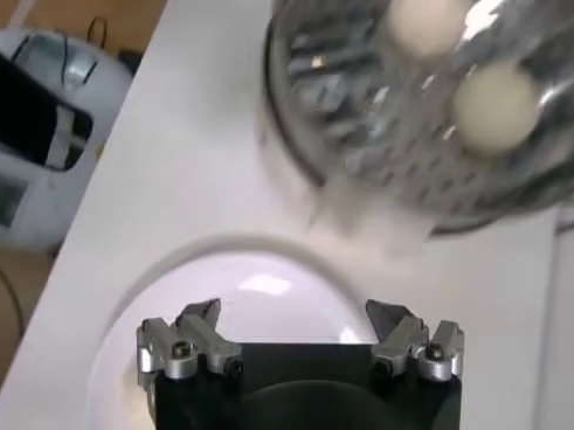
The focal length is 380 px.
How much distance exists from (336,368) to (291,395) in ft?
0.088

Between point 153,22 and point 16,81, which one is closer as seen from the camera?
point 16,81

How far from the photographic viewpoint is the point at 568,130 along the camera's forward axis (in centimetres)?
33.8

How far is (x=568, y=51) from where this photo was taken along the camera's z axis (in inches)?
13.98

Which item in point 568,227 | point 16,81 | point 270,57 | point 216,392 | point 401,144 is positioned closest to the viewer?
point 216,392

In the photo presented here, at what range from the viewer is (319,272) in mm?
461

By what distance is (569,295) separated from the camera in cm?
51.3

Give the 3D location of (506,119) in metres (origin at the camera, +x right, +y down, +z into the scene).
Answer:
(0.187, -0.081, 0.329)

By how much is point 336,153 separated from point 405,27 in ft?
0.442

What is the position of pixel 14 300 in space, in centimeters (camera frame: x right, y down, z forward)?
(-74.6, 23.5, 101.8)

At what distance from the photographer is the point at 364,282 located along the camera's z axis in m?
0.473

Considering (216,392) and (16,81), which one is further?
(16,81)

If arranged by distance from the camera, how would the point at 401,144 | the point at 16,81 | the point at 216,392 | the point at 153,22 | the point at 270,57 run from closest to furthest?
1. the point at 216,392
2. the point at 270,57
3. the point at 401,144
4. the point at 16,81
5. the point at 153,22

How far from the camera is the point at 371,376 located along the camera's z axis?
0.152 m

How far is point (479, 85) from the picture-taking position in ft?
1.124

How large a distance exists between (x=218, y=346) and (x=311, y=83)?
10.50 inches

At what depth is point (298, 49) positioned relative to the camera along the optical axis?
0.357 metres

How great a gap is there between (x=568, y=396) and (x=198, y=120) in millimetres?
580

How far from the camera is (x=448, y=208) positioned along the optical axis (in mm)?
350

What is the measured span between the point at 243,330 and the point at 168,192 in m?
0.185

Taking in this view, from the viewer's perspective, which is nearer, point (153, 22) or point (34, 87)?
point (34, 87)

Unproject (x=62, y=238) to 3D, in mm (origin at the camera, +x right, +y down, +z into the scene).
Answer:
(-562, 60, 937)

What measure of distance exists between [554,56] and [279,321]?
0.389 metres
